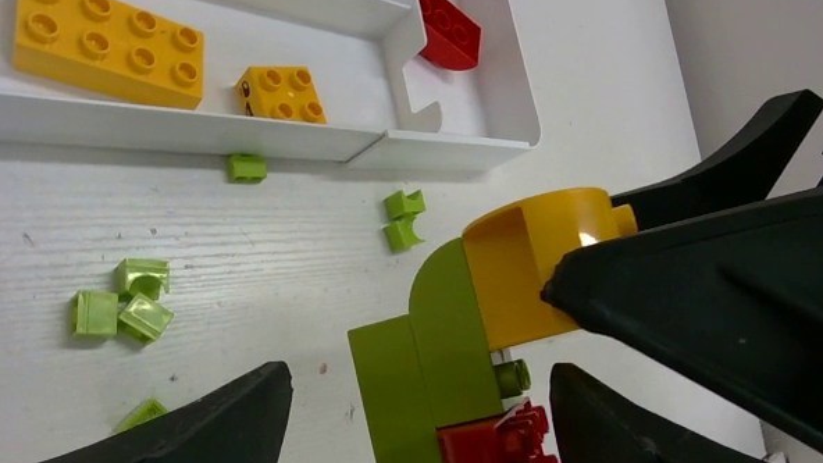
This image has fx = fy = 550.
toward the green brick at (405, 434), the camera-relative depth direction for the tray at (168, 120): closer
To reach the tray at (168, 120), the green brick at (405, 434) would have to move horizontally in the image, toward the left.
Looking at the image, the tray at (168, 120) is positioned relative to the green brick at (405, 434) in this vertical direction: up.
